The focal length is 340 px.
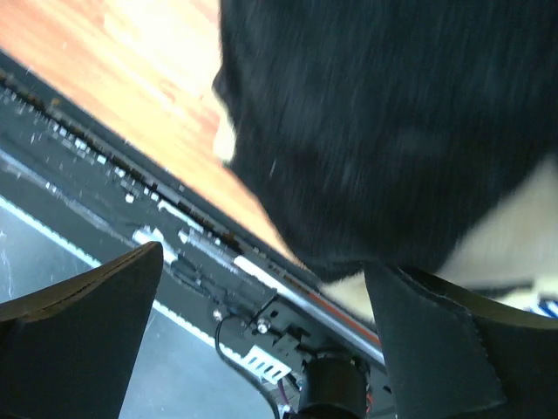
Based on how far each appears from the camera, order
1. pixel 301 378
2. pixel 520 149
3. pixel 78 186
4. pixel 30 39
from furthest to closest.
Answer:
1. pixel 301 378
2. pixel 78 186
3. pixel 30 39
4. pixel 520 149

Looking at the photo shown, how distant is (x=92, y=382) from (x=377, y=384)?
32.8 centimetres

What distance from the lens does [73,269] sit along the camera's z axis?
0.381m

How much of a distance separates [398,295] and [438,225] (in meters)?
0.033

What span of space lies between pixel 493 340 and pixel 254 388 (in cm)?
40.0

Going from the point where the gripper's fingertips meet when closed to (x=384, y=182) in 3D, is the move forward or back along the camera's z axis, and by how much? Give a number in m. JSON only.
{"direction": "back", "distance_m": 0.025}

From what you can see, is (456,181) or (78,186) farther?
(78,186)

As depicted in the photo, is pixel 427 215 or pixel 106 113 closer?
pixel 427 215

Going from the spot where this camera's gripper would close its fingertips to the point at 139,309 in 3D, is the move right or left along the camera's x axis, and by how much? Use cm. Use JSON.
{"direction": "left", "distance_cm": 4.4}

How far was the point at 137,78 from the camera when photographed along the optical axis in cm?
26.5

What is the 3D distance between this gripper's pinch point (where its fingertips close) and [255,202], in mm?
145

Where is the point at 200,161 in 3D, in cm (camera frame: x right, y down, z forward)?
(-6.4, -3.8, 28.6)

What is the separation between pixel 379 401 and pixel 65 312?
1.220ft

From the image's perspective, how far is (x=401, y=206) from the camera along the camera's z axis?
4.90 inches

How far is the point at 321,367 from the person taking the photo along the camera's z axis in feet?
1.053

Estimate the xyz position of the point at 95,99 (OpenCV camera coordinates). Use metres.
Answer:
(-0.151, -0.090, 0.281)

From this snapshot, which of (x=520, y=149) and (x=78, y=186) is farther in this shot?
(x=78, y=186)

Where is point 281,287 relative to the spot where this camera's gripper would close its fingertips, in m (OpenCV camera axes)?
(0.011, 0.058, 0.181)

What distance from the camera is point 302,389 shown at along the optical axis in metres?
0.319

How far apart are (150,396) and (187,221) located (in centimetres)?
30.4

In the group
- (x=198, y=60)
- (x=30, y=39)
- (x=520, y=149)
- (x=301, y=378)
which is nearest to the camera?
(x=520, y=149)

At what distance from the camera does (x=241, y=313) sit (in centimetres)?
35.2

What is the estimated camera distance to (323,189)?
0.131m

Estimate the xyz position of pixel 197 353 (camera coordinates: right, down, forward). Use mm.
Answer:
(-93, 172, 399)

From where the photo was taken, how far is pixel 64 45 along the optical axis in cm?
26.6

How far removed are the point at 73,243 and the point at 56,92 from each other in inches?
6.17

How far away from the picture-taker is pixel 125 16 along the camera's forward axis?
0.245m
